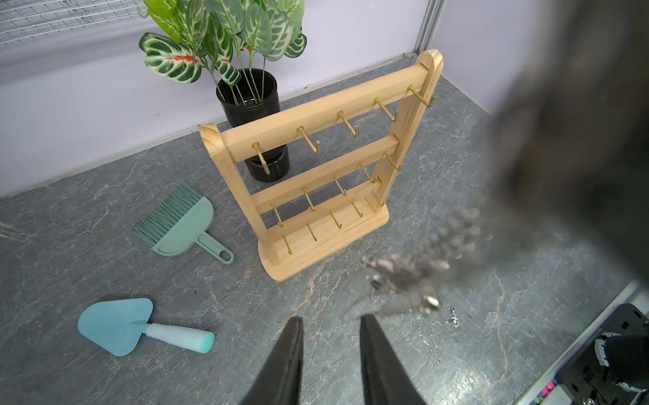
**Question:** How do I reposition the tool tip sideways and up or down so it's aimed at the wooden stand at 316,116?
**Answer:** Left by 0.4 inches; up by 2.3 inches

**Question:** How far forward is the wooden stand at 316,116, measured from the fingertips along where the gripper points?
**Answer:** Approximately 5.7 inches

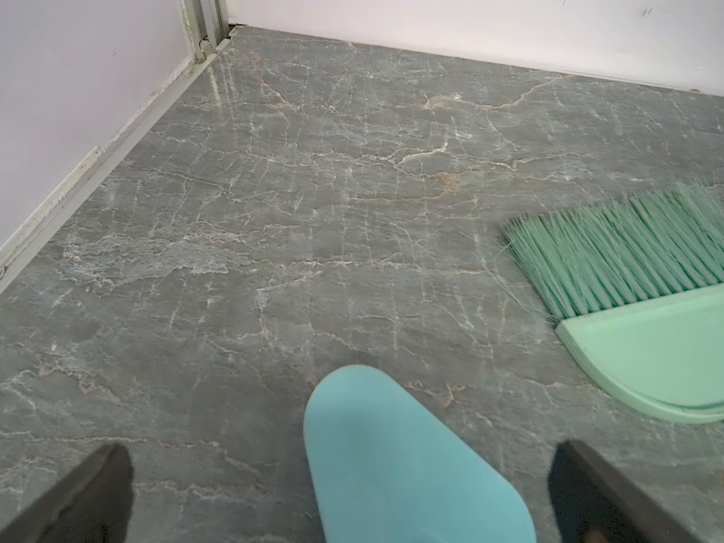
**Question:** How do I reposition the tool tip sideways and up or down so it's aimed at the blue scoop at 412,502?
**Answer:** Right by 1.1 inches; down by 2.7 inches

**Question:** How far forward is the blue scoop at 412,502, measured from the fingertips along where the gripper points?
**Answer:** Approximately 1.4 inches

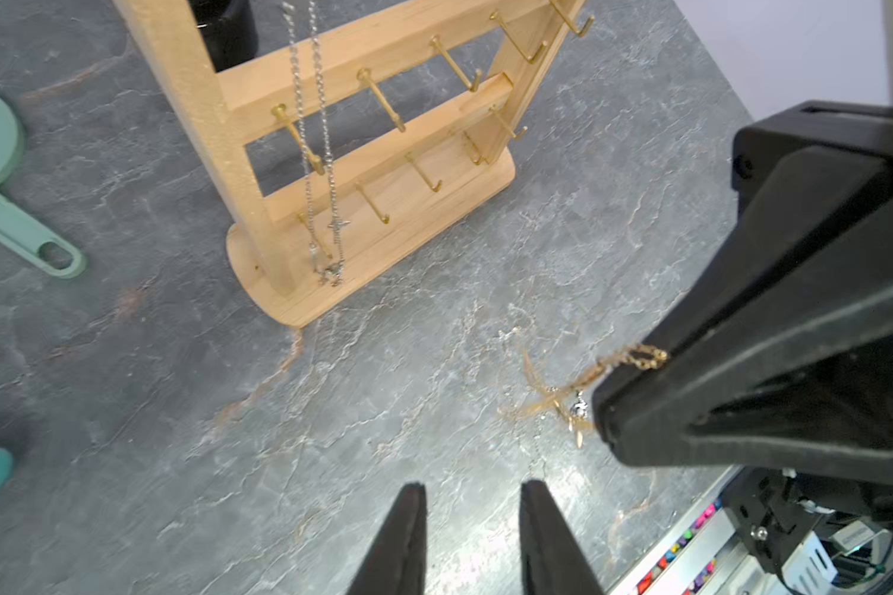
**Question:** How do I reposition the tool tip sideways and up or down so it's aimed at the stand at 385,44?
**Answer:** Left by 1.4 inches; up by 3.7 inches

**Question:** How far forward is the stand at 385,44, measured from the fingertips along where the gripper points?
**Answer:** Approximately 5.3 inches

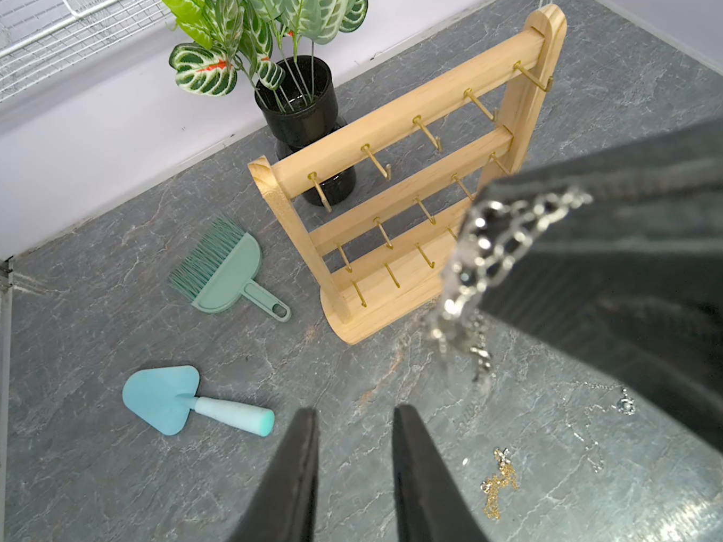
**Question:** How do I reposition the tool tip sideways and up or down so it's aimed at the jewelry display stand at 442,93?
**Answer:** Right by 2.6 inches; up by 2.0 inches

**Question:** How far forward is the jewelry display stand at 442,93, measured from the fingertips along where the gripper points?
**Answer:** Approximately 7.7 inches

